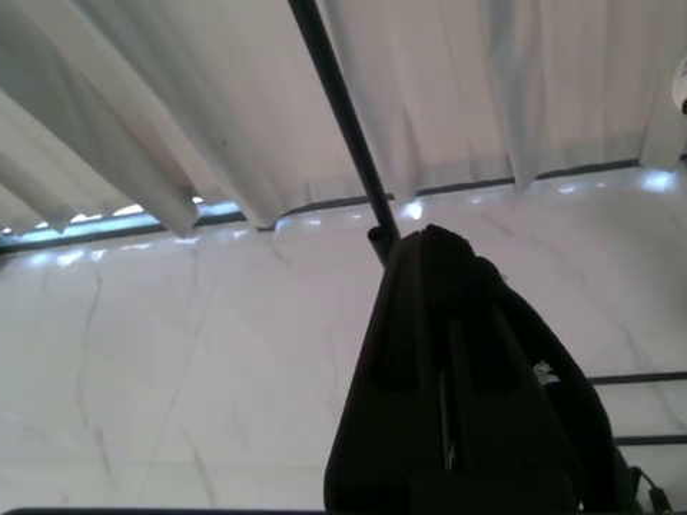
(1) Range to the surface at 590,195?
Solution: 137.3 cm, roughly.
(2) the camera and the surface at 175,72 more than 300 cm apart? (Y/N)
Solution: N
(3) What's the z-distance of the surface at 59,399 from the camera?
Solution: Depth: 162.4 cm.
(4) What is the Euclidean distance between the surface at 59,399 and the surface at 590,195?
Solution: Close to 185.1 cm.
